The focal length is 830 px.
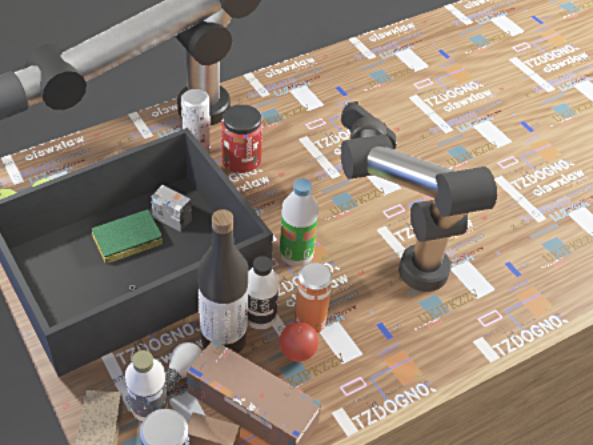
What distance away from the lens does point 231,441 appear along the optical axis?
1.206 metres

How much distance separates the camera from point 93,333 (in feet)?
4.166

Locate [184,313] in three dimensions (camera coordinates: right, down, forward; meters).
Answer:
(-0.188, 0.153, 1.377)

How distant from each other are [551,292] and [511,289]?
0.068 metres

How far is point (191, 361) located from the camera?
1279 mm

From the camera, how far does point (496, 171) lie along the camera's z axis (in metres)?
1.665

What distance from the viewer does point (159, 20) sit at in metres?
1.493

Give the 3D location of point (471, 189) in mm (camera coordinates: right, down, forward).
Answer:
(253, -47, 1229)

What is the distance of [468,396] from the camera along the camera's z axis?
3.995 ft

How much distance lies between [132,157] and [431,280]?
1.867 ft

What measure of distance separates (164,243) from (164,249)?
0.016 metres

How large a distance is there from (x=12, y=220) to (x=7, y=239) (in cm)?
4.4

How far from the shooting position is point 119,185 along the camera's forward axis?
4.947 feet

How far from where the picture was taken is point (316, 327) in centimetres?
136.3

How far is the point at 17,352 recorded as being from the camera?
7.207 ft

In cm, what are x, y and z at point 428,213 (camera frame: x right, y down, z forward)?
(20.9, -1.4, 133.8)
